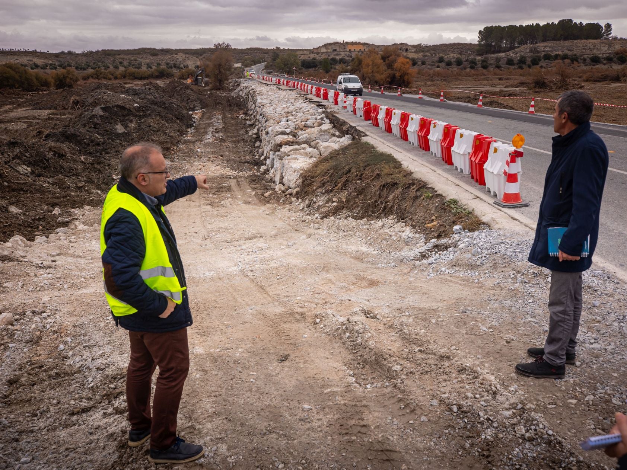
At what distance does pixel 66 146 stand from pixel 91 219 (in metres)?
6.23

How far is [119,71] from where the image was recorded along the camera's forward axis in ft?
228

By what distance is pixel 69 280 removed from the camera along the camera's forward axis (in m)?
6.79

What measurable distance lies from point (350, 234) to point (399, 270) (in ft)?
7.53

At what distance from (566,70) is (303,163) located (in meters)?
33.9

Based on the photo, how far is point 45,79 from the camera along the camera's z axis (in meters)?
46.1

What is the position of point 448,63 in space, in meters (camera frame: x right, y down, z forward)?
(21.90, -27.86, 71.98)

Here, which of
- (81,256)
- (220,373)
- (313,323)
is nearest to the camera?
(220,373)

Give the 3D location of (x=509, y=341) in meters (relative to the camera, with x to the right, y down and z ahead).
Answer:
(1.77, 0.96, 3.98)

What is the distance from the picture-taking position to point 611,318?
4094mm

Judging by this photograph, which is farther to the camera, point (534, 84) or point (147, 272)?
point (534, 84)

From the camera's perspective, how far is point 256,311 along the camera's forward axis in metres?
5.45

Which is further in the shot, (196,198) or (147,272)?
(196,198)

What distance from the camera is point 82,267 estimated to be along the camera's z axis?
744 centimetres

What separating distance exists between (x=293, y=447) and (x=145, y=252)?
5.47 ft

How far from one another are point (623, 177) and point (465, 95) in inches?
1034

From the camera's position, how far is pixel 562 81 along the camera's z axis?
34982mm

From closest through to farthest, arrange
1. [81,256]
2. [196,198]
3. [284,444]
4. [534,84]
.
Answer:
1. [284,444]
2. [81,256]
3. [196,198]
4. [534,84]

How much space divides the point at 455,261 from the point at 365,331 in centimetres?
217

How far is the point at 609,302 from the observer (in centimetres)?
432

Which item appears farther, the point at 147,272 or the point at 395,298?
the point at 395,298

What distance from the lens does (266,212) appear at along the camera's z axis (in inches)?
427

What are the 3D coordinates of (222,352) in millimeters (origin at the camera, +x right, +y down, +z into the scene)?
(-906, 1177, 4471)
